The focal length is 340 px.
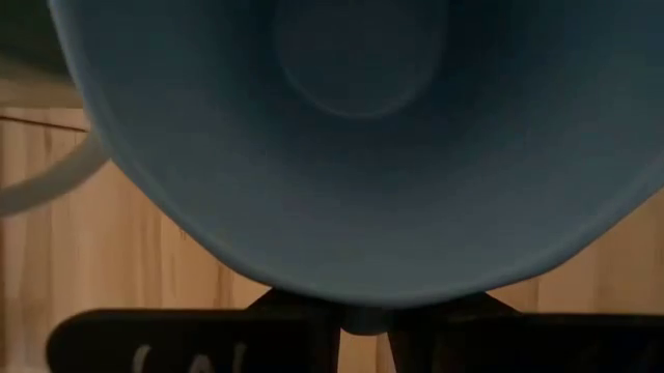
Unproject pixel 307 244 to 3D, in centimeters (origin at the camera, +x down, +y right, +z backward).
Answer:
(1.1, -0.6, -7.0)

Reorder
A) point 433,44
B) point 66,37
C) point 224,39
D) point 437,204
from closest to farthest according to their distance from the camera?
point 66,37 < point 437,204 < point 224,39 < point 433,44

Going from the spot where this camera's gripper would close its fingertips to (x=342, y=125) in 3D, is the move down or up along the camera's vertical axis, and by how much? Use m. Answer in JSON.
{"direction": "up", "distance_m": 0.044}

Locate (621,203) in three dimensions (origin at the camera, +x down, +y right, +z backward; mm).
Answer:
(2, 49, -57)

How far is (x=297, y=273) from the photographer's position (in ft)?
0.204

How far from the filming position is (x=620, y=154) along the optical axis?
63 mm

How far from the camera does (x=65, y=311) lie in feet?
1.064

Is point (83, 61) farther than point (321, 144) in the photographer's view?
No

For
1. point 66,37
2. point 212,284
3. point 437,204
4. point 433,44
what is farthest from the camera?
point 212,284

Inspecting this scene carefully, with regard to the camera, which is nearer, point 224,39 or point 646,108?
point 646,108

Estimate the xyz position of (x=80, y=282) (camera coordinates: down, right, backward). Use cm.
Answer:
(9.0, -24.7, -32.2)

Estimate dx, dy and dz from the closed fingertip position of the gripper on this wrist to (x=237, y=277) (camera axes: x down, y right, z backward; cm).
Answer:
(6.2, -10.0, -20.0)

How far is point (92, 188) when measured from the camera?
31.8 centimetres

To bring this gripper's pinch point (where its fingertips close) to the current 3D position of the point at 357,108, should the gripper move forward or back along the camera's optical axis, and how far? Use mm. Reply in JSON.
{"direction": "forward", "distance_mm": 27}

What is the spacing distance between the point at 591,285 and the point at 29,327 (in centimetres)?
52.4

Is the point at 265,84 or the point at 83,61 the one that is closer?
the point at 83,61

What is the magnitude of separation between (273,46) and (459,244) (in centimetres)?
10.6

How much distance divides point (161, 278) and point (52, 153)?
0.159 metres

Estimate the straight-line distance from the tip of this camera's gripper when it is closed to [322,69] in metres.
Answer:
0.074

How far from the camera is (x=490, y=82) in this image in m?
0.107

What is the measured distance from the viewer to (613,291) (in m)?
0.281

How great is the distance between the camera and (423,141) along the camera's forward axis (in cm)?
11.3

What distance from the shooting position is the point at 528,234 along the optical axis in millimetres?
62

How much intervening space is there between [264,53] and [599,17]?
0.103 m

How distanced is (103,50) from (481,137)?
95 millimetres

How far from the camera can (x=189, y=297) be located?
0.314 metres

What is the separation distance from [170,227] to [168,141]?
270 millimetres
